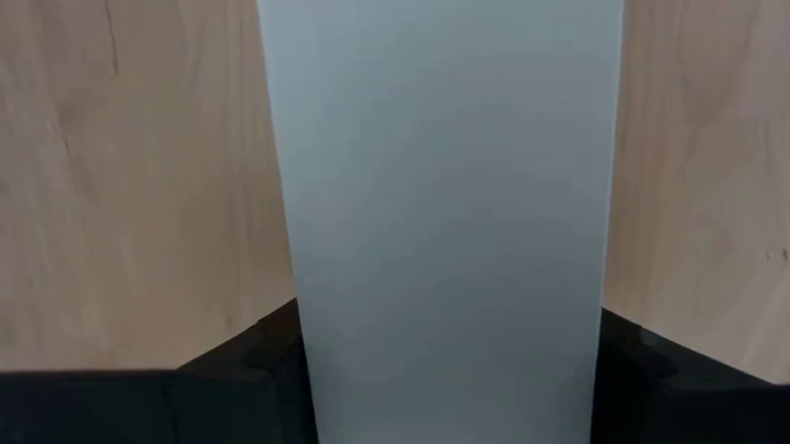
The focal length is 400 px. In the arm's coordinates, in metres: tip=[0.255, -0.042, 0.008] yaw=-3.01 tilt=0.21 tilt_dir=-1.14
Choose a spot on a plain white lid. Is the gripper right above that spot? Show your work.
Plain white lid: at (451, 211)
Going straight down, the gripper lands at: (437, 292)
Offset right in the image ≈ 0.001 m
Offset up in the image ≈ 0.027 m
Image right, in the arm's axes = (cos(yaw), sin(yaw)) = (cos(-3.01), sin(-3.01)) = (-0.991, -0.131)
Image up, in the arm's axes = (-sin(yaw), cos(yaw)) = (0.131, -0.991)
Move = offset right × image right + offset up × image up = 0.001 × (-0.991, -0.131) + 0.027 × (0.131, -0.991) = (0.003, -0.027) m
New position = tip + move = (0.255, -0.042) + (0.003, -0.027) = (0.258, -0.069) m
Distance to move = √(0.003² + (-0.027)²) = 0.027 m
Lined up (within 0.02 m)? 0.027 ≥ 0.02, so no
